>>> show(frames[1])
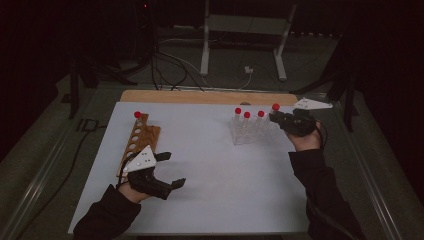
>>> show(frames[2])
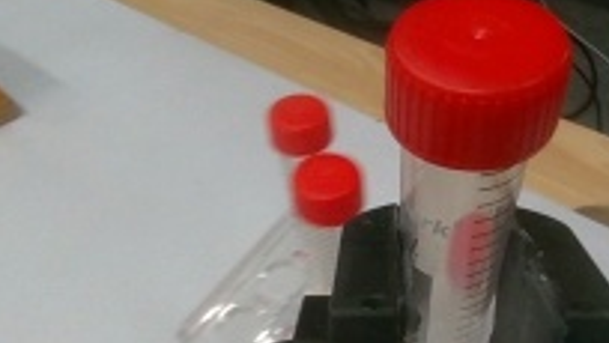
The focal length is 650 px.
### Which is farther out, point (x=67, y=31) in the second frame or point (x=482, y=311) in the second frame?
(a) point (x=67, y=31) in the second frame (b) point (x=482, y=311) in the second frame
a

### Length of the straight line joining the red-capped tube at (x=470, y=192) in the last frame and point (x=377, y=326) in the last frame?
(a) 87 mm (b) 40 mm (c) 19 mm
c

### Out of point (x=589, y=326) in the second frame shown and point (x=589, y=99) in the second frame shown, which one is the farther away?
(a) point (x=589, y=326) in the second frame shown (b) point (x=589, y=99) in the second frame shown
b

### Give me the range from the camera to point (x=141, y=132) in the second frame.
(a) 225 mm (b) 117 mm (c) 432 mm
c

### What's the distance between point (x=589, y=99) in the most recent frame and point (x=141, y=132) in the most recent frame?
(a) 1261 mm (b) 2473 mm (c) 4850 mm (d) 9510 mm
a

